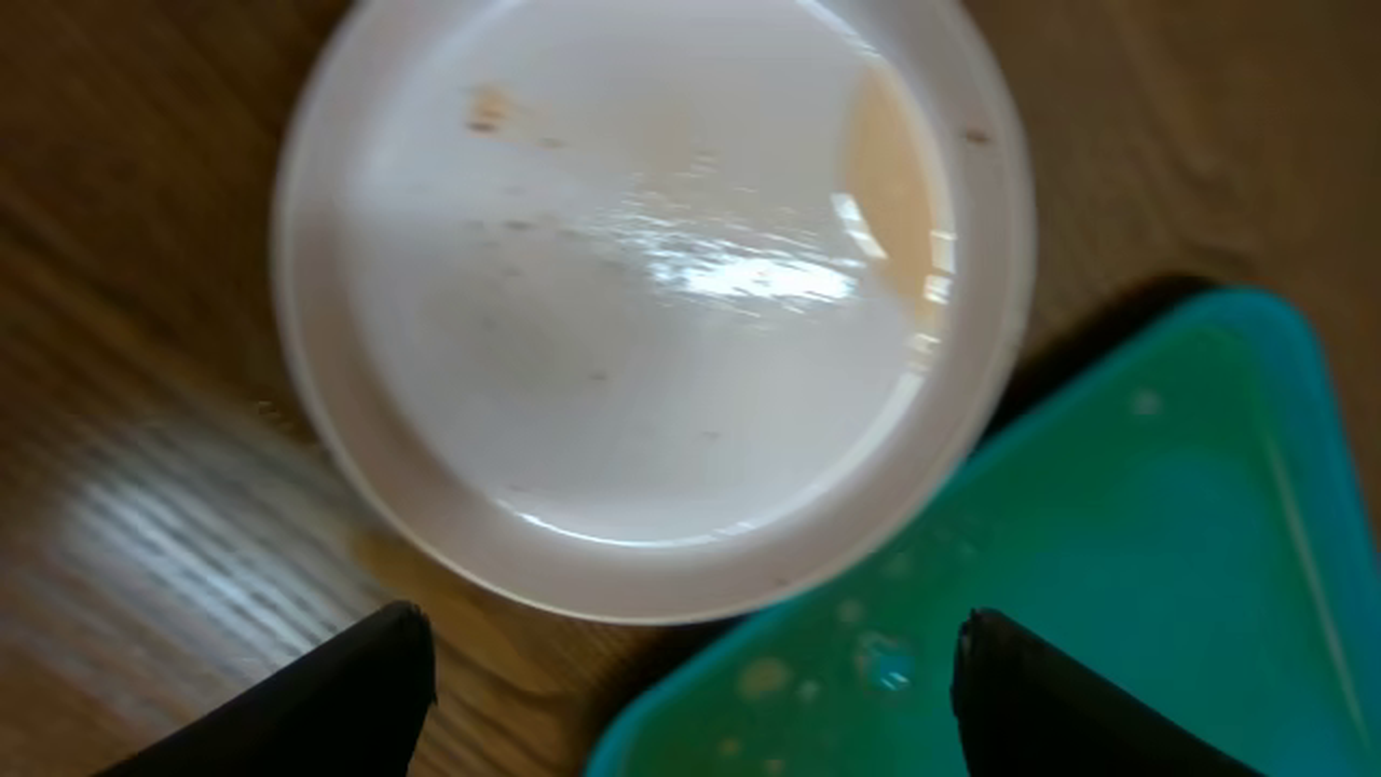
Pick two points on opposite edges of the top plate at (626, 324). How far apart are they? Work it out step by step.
Actual size ≈ 19.8 cm
Opposite edges: (277, 312), (1028, 312)
Size in the image = 1028 - 277 = 751 px
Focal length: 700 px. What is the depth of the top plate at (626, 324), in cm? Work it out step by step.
Distance from the camera = focal length · actual size / size in the image = 700 · 19.8 / 751 = 18.5 cm
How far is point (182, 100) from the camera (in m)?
0.164
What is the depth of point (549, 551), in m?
0.198
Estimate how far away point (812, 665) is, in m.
0.240
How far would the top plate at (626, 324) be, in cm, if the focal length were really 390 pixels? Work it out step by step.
Distance from the camera = focal length · actual size / size in the image = 390 · 19.8 / 751 = 10.3 cm
